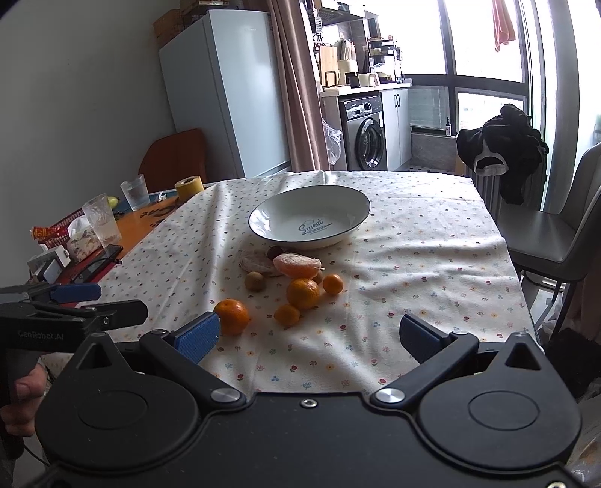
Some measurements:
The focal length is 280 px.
[INFO] pixel (374, 316) depth estimate: 11.9 inches
[INFO] pixel (330, 322)/pixel (305, 184) farther from lens: Pixel (305, 184)
[INFO] farther from viewpoint pixel (309, 353) vs pixel (433, 370): Pixel (309, 353)
